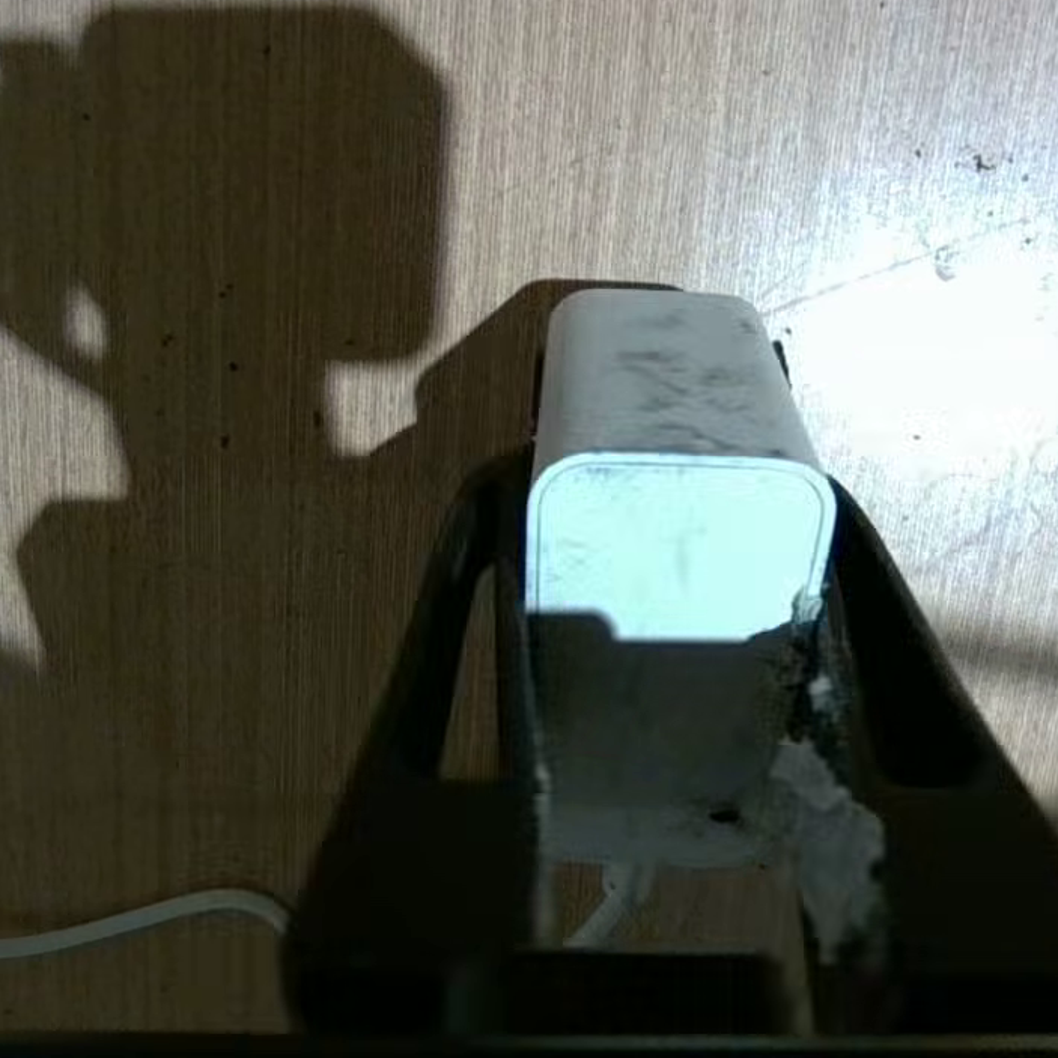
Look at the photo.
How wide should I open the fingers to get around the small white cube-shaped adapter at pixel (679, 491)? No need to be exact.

3 centimeters

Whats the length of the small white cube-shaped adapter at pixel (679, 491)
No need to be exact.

8 centimeters

